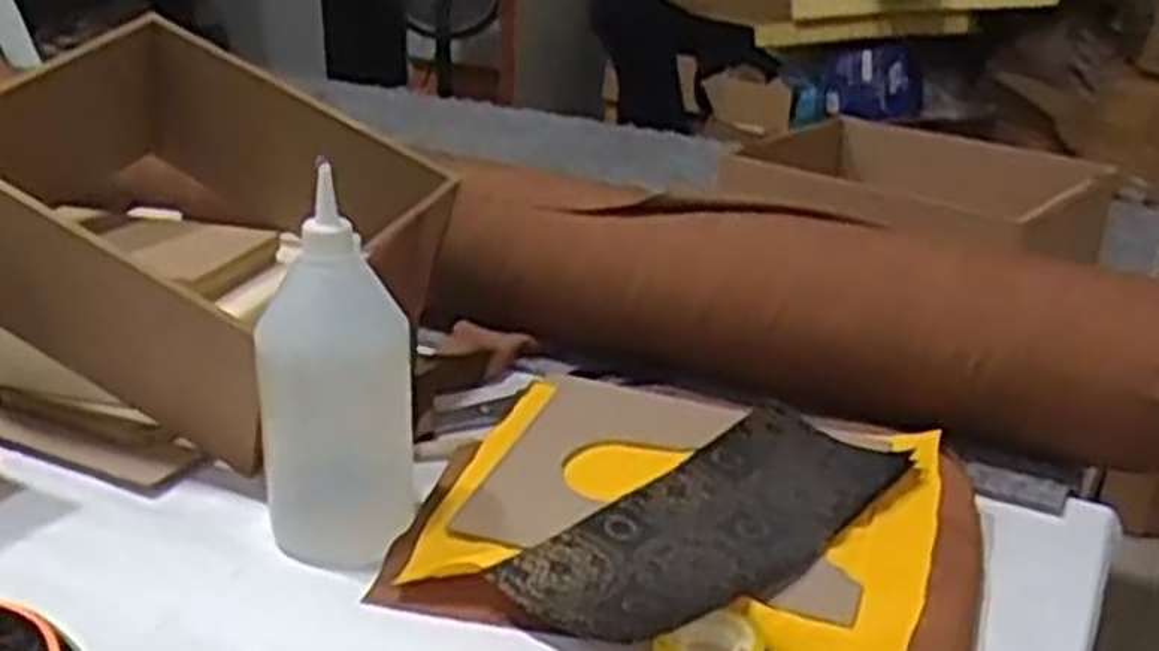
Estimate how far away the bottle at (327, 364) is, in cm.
59.9
